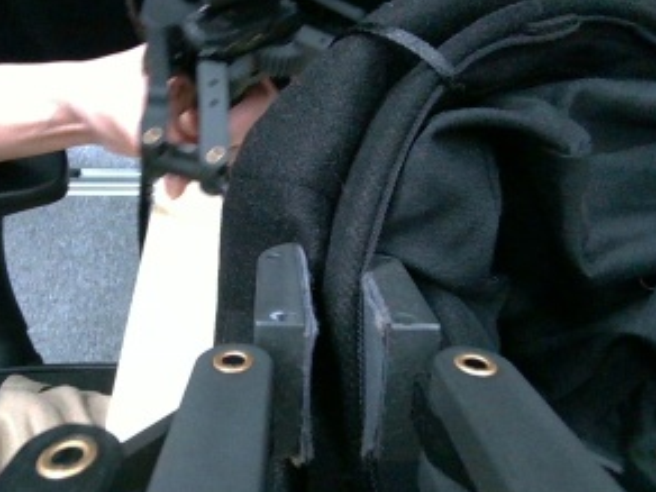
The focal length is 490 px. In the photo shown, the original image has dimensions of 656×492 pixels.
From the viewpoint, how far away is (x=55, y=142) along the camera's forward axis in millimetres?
293

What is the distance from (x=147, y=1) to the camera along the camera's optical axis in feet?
0.62

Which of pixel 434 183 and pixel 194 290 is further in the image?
pixel 194 290

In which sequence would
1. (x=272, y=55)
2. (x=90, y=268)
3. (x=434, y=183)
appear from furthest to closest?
(x=90, y=268)
(x=272, y=55)
(x=434, y=183)

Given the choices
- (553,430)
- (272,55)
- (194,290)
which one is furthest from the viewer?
(194,290)

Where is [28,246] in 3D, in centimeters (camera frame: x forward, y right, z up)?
(105.8, -69.3, 0.0)

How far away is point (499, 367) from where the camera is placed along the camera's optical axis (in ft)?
0.22

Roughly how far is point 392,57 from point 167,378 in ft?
0.90

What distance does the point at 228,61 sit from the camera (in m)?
0.20

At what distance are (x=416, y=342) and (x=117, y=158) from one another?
1.32m

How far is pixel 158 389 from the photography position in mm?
302

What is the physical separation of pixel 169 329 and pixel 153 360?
0.02 m

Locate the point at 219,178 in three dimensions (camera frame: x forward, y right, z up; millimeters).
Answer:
(168, -38, 24)

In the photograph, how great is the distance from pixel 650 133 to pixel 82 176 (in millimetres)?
1300

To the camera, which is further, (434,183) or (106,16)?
(106,16)

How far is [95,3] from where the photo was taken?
865 mm

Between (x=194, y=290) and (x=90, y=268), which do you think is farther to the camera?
(x=90, y=268)

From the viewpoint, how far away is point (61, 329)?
0.95 m

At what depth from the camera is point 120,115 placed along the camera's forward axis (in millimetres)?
264

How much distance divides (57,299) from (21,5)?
1.908ft

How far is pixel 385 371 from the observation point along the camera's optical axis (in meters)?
0.07

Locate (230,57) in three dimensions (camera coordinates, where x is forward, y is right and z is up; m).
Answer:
(0.195, -0.040, 0.077)

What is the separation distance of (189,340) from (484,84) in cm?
27.7
